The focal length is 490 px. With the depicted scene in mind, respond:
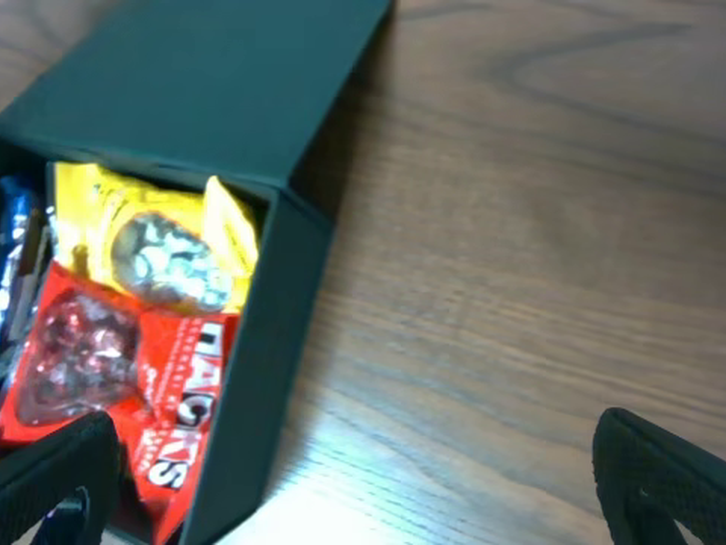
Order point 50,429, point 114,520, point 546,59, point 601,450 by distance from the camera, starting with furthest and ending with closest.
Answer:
point 546,59
point 50,429
point 114,520
point 601,450

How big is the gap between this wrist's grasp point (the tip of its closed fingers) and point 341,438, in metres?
0.205

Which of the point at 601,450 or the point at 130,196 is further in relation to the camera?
the point at 130,196

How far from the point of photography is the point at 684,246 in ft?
0.853

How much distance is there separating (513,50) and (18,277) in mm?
327

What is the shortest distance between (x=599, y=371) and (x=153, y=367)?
0.232 metres

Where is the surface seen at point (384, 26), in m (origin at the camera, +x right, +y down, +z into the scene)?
(0.014, -0.161, 0.320)

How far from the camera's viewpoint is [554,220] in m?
0.278

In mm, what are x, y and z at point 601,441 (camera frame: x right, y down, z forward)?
(45, 32, 94)

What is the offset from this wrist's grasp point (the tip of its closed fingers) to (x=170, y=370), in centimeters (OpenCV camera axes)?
(-9.4, 1.5, 14.9)

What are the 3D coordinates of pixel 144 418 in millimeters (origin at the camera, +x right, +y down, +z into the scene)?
(-109, 73, 240)

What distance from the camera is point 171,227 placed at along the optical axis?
0.894 ft

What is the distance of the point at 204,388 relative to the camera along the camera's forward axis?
0.240 meters

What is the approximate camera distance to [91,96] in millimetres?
294

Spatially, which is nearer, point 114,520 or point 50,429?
point 114,520

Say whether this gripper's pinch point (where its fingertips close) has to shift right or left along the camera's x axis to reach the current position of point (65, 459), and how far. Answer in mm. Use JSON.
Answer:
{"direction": "left", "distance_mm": 45}

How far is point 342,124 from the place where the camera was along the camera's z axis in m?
0.317

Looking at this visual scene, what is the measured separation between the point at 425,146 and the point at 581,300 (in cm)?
12.6

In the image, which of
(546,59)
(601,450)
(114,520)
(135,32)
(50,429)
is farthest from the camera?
(135,32)

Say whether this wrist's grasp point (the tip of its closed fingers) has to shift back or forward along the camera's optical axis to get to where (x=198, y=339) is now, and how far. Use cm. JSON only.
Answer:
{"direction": "forward", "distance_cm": 14.9}

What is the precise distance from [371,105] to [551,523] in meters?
0.261

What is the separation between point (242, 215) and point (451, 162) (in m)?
0.130

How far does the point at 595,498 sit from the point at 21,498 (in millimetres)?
264

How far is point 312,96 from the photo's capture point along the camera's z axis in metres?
0.267

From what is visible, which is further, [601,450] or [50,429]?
[50,429]

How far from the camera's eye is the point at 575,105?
0.283m

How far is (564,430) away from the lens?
0.859ft
